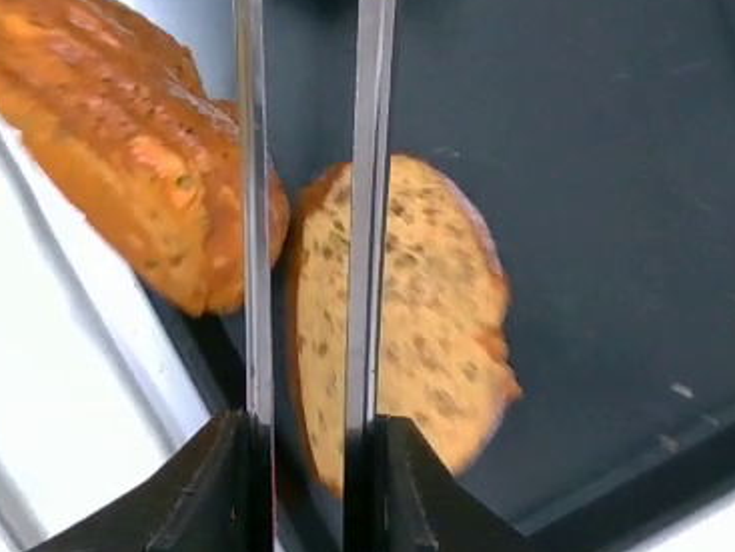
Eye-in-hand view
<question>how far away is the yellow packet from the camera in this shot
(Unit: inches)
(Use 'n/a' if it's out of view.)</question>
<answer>n/a</answer>
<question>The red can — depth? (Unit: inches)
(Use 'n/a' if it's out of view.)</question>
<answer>n/a</answer>
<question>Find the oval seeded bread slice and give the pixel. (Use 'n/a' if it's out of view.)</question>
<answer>(427, 339)</answer>
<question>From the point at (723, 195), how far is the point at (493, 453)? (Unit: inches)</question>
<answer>5.0</answer>
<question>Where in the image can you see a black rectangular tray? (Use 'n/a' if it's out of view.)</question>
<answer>(727, 161)</answer>
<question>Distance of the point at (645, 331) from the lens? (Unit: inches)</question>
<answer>11.4</answer>
